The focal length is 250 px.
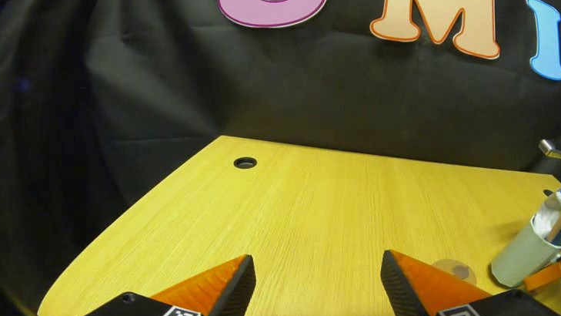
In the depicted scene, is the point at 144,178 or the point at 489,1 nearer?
the point at 489,1

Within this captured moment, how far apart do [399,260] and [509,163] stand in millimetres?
757

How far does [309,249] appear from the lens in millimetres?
345

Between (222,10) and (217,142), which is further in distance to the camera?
(217,142)

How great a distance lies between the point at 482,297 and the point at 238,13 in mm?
613

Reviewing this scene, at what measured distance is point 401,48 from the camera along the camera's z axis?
44.7 centimetres

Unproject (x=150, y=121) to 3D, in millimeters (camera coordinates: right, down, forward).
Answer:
(-357, -107, 597)

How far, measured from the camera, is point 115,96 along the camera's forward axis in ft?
1.824

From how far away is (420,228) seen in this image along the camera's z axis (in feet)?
1.241

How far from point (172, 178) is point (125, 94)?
12.21 inches

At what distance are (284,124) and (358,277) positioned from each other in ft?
1.417

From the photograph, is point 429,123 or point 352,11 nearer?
point 352,11

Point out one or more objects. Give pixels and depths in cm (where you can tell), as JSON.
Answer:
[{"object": "round brown coaster", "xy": [455, 269], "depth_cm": 28.2}, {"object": "toothpaste tube", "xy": [550, 214]}, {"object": "wooden desktop", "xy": [305, 210], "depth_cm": 43.1}, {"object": "pale blue-grey cup", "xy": [524, 252]}]

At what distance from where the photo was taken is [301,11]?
43.5cm

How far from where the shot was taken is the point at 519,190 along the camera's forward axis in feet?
1.458

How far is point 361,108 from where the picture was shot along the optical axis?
1.792 ft

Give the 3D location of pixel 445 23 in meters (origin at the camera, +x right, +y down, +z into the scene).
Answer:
(0.359, -0.350, 0.383)

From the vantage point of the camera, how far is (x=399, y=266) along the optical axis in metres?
0.114
